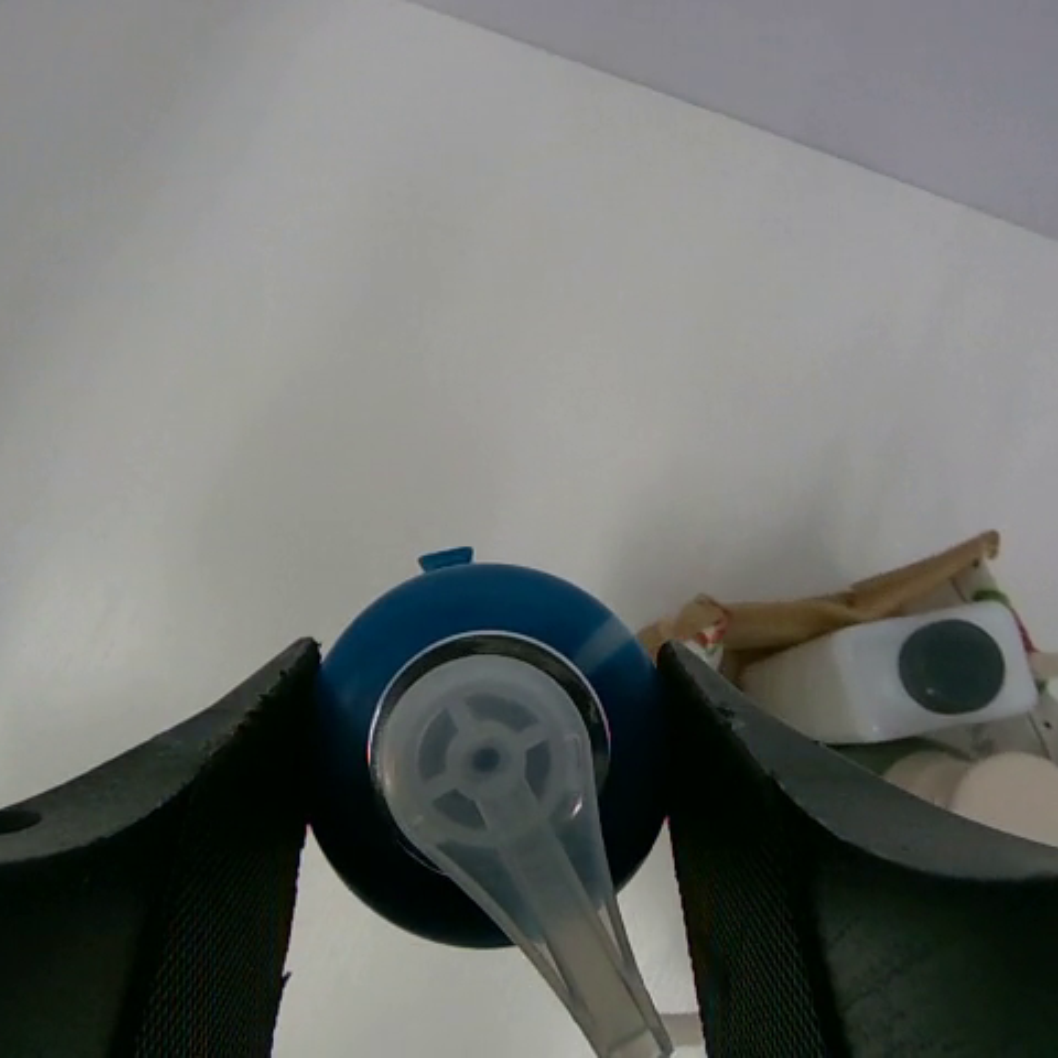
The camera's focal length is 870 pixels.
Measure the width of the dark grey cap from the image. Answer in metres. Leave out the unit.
0.038
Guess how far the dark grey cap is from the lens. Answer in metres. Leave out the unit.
0.326
